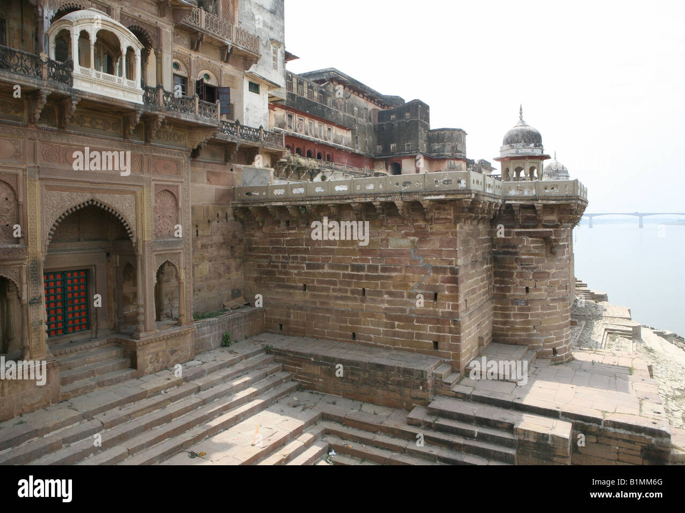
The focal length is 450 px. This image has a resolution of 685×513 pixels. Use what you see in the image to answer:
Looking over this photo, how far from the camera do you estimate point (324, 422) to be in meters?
10.0

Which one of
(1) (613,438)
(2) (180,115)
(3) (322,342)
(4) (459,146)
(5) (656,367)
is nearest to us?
(1) (613,438)

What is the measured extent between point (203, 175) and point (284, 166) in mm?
9500

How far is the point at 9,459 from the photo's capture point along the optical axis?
666cm

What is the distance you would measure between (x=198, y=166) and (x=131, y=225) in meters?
3.52

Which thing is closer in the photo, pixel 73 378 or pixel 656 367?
pixel 73 378

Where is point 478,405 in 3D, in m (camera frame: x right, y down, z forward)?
(2.91, 3.17, 9.52)

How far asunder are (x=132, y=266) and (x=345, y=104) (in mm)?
24606

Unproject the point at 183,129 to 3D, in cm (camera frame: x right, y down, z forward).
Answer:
(-383, -306, 1075)

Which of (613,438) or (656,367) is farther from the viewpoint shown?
(656,367)

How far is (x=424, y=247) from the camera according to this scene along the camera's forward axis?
10854 millimetres

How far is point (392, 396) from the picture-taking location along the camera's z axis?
33.9 ft

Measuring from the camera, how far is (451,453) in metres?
8.64

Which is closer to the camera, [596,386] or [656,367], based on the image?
[596,386]

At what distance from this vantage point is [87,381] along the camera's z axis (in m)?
8.95

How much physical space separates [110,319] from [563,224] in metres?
12.1

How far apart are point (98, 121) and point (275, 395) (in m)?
7.12

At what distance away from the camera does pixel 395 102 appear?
39.6 m

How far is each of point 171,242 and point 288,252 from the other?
363 cm

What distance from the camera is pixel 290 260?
1314 centimetres

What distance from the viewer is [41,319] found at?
8174 millimetres

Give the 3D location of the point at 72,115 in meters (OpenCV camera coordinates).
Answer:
(-5.17, -2.71, 8.51)

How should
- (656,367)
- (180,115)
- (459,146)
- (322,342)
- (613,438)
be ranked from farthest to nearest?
1. (459,146)
2. (656,367)
3. (322,342)
4. (180,115)
5. (613,438)
